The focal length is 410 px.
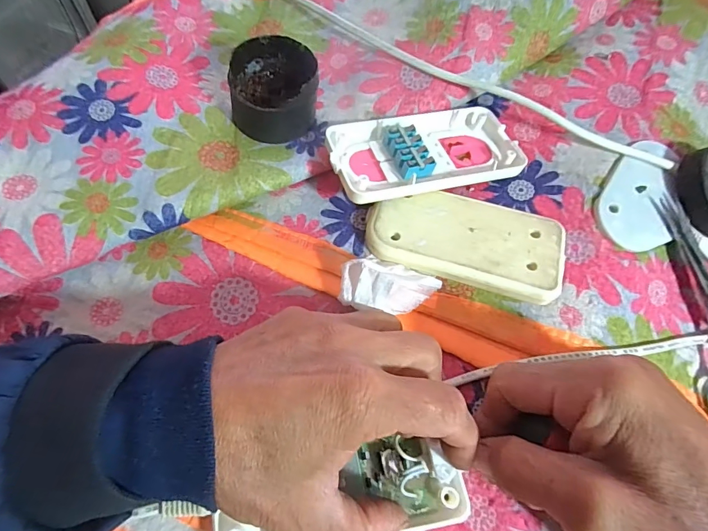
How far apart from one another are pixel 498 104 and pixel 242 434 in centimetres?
28.8

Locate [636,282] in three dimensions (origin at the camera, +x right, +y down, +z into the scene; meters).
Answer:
(0.168, 0.010, 0.268)

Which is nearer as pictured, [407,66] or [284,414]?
[284,414]

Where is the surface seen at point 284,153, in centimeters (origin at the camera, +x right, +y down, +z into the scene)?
(-4.8, -7.6, 27.0)

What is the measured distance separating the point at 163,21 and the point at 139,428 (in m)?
0.300

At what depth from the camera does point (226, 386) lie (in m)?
0.160

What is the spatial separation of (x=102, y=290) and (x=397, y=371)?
0.184m

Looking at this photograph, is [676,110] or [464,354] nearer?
[464,354]

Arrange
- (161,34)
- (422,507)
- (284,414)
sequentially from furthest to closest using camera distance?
1. (161,34)
2. (422,507)
3. (284,414)

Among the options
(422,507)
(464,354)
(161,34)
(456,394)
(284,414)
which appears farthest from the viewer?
(161,34)

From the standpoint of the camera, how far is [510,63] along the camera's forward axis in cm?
30.8

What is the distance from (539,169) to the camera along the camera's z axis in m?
0.293

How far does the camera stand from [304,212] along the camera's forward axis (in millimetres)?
266

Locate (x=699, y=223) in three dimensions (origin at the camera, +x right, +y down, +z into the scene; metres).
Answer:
(0.215, -0.027, 0.284)

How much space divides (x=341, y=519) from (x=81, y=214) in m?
0.209

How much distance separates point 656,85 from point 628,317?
179 millimetres

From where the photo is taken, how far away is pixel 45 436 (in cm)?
13.8

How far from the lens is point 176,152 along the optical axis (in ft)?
0.814

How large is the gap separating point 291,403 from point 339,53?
262 mm

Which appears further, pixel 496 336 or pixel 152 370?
pixel 496 336

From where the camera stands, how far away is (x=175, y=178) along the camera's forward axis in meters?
0.239

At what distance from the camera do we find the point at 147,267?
0.248 metres

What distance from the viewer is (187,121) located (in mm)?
263
